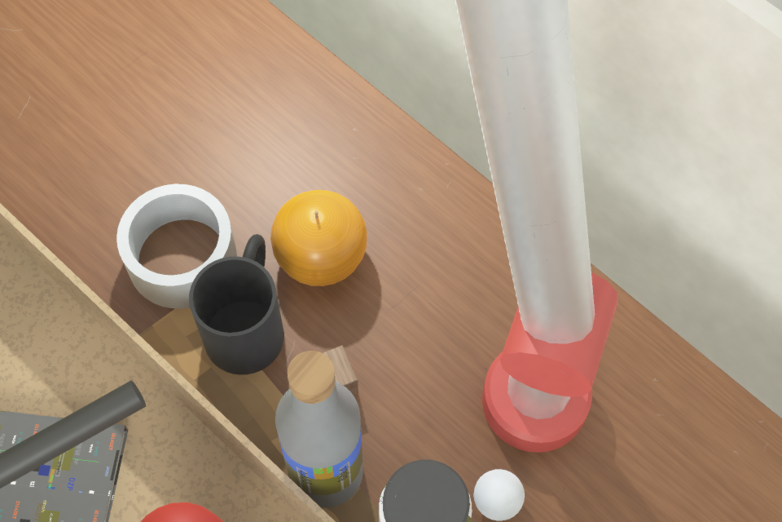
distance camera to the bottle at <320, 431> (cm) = 82.5
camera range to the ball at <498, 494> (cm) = 93.9
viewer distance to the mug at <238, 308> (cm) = 104.0
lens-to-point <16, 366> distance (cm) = 101.9
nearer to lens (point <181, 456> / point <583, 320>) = point <583, 320>
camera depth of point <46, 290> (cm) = 104.9
